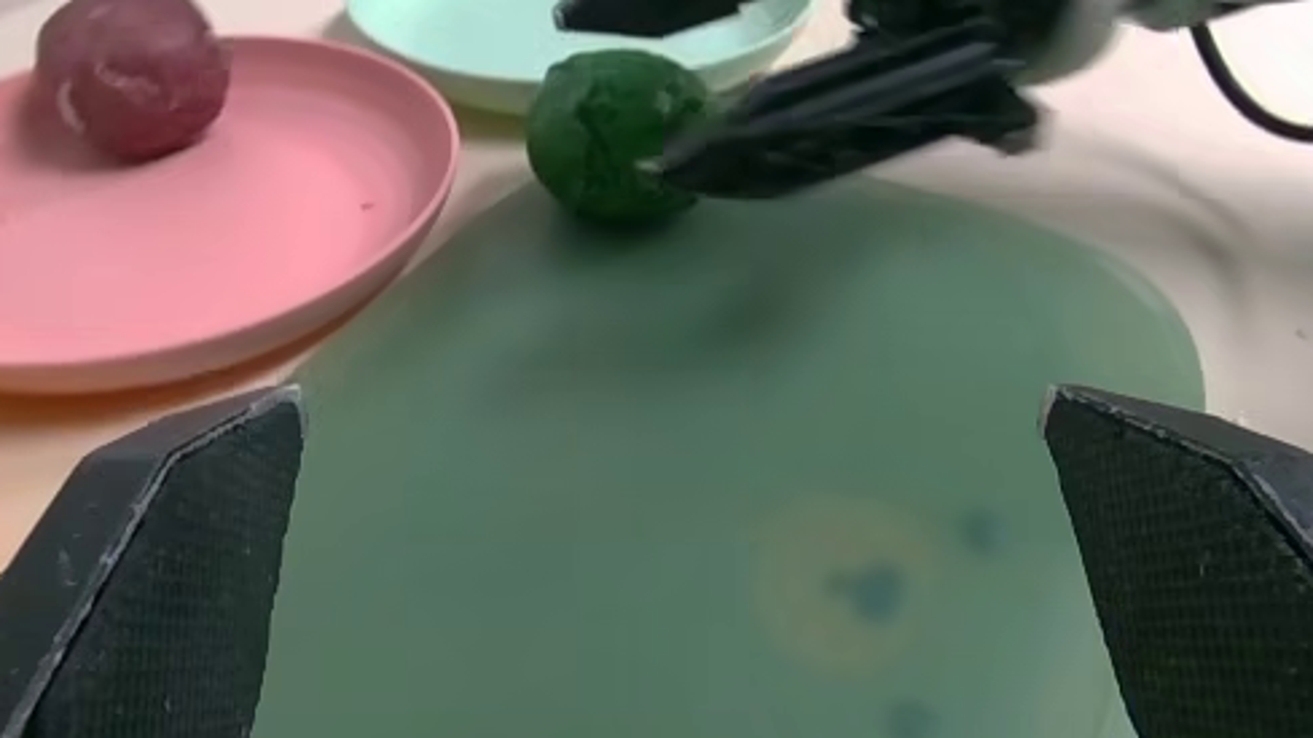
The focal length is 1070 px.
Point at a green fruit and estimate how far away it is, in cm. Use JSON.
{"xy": [610, 106], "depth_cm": 30.7}
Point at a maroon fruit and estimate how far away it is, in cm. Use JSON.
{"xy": [132, 65], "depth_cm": 34.8}
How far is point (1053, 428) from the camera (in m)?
0.10
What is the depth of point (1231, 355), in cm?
27.9
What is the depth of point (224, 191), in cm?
35.6
